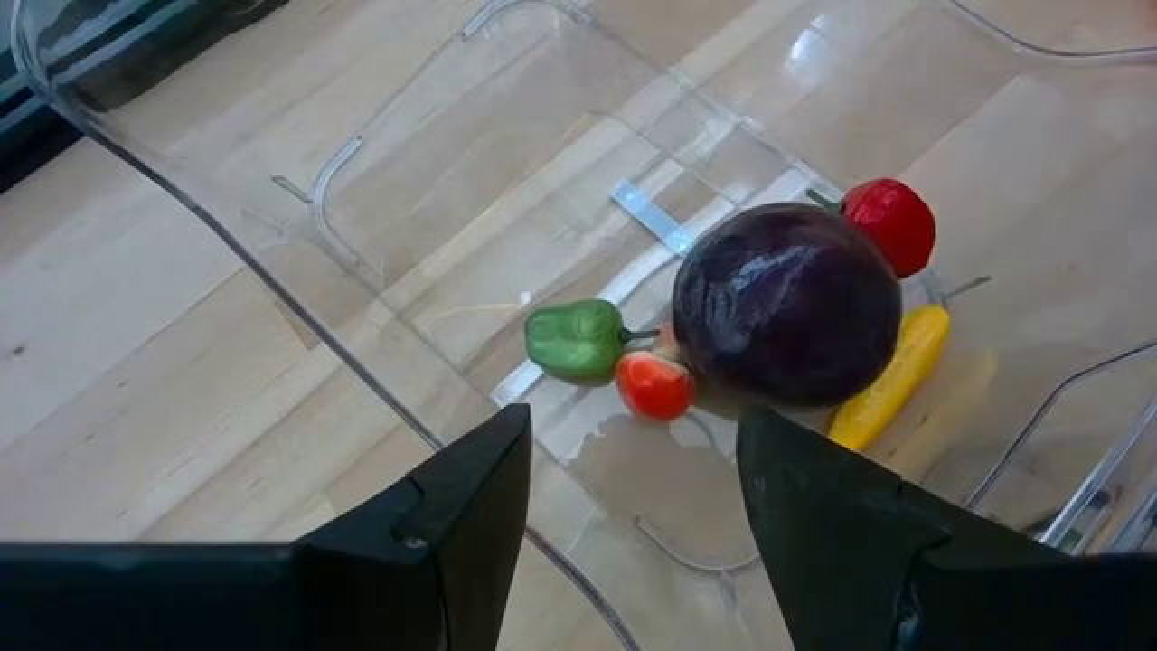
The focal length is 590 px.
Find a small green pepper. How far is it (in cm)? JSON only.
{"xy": [575, 333], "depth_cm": 20.0}
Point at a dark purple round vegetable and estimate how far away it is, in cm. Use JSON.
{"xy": [785, 301], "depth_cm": 16.4}
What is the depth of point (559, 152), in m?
0.238
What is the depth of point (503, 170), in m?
0.238
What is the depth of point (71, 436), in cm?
22.7
